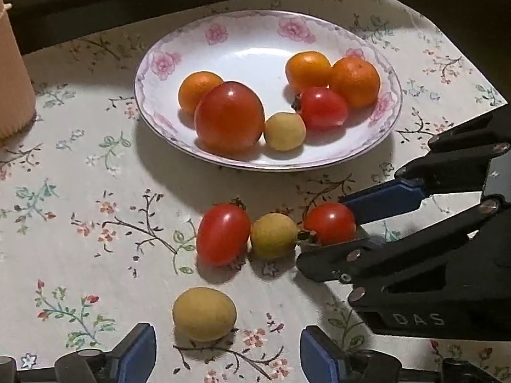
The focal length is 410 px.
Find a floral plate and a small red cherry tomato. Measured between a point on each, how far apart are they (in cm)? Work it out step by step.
Floral plate: pixel (248, 45), depth ≈ 31.0 cm
Small red cherry tomato: pixel (224, 229), depth ≈ 20.8 cm
Difference across the image ≈ 15.5 cm
Depth difference = 31.0 - 20.8 = 10.2 cm
Straight-line distance = √(difference across the image² + depth difference²) = √(15.5² + 10.2²) = 18.6 cm
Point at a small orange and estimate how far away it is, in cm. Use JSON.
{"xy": [355, 78], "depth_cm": 24.6}
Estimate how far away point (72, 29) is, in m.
0.30
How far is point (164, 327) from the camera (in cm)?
20.2
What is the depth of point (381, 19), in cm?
34.2
